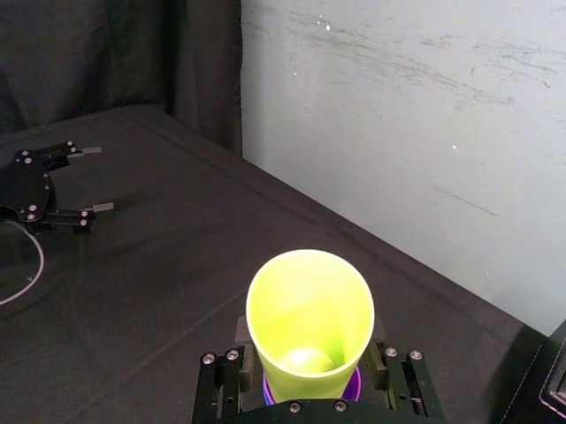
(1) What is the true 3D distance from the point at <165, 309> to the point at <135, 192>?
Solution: 0.236 m
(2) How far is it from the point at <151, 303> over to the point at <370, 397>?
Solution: 0.241 m
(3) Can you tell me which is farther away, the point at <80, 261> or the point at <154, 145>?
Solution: the point at <154, 145>
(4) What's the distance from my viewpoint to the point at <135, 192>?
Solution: 0.532 m
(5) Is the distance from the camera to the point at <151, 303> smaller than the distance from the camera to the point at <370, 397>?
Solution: nope
